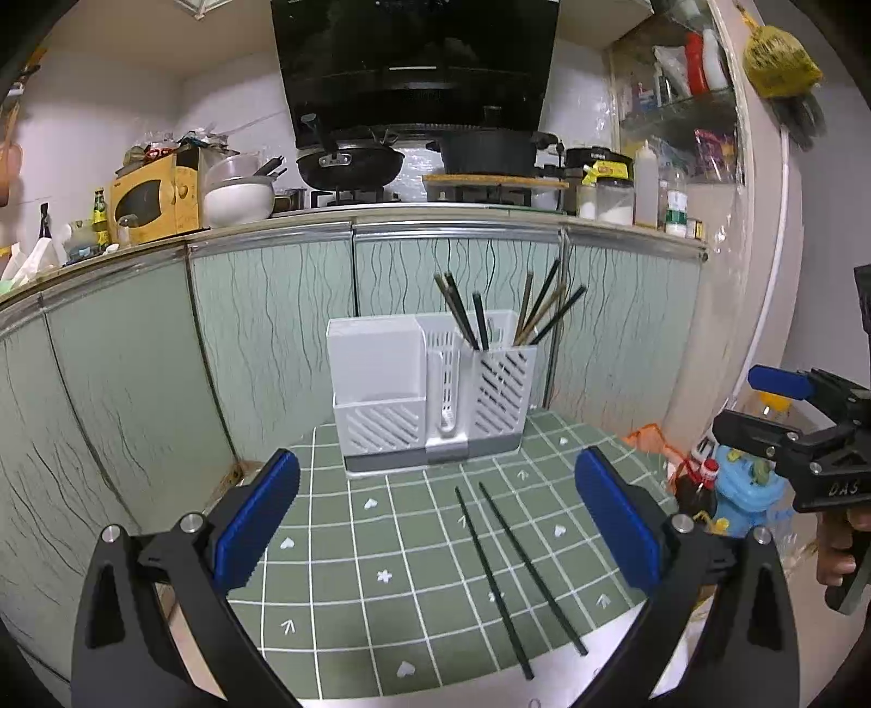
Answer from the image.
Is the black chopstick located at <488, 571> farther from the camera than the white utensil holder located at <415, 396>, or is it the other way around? The white utensil holder is further.
